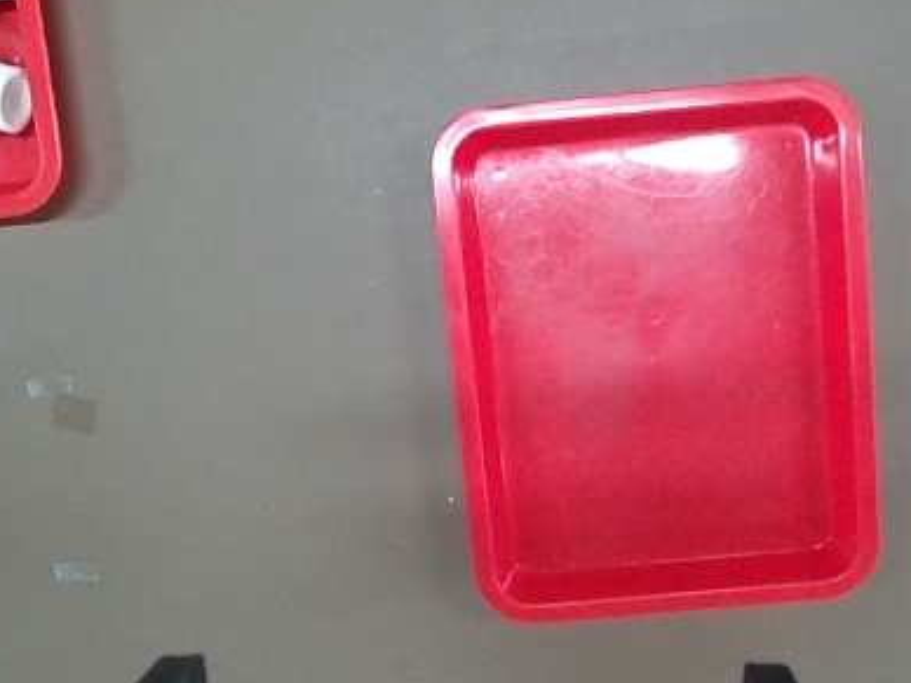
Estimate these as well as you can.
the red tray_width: 264 mm
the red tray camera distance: 599 mm
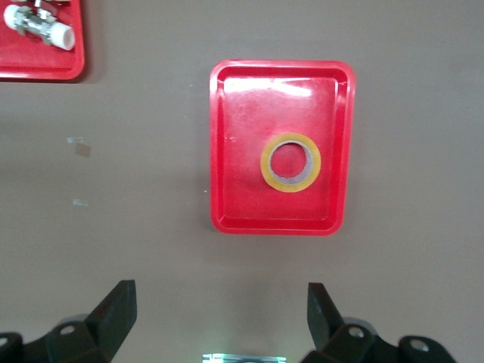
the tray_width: 263 mm
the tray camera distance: 585 mm
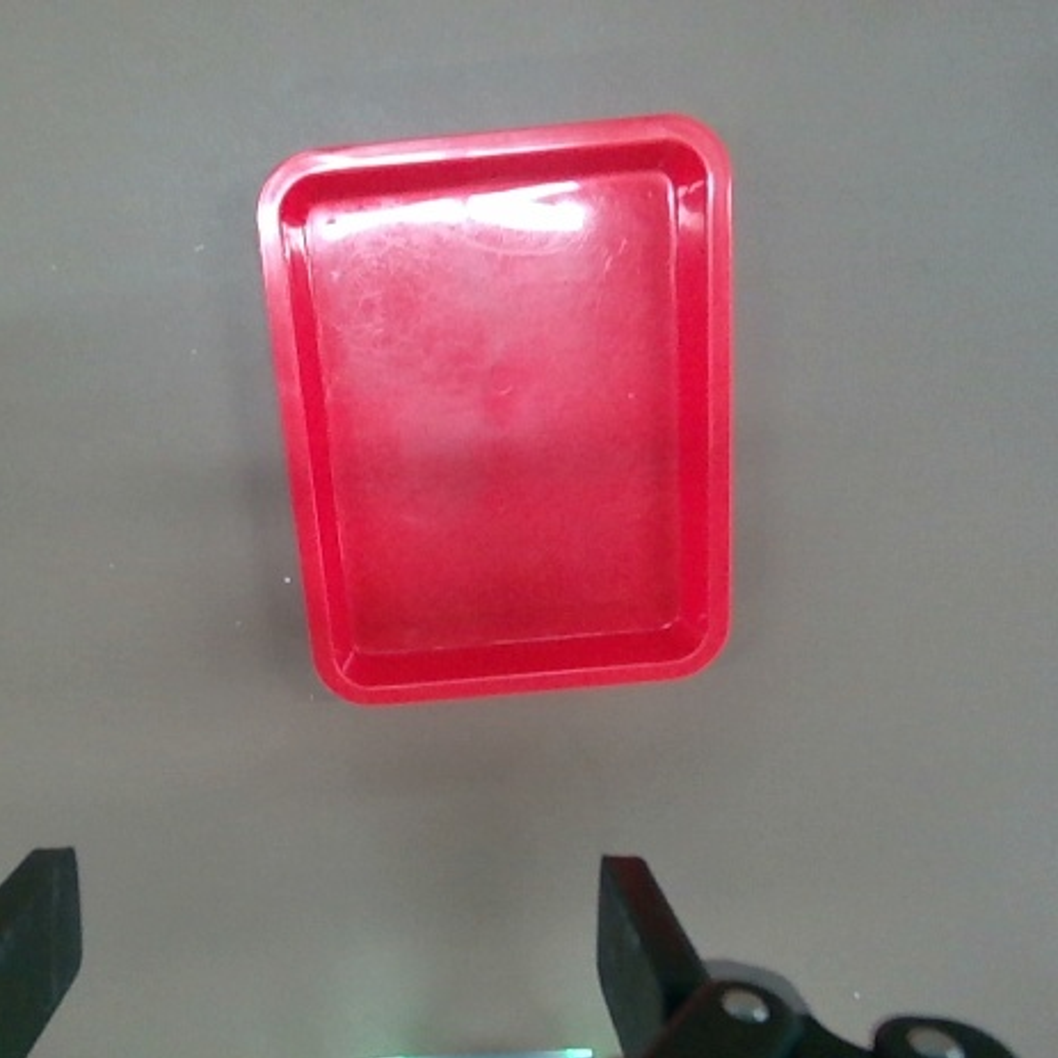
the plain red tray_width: 261 mm
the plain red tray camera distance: 549 mm
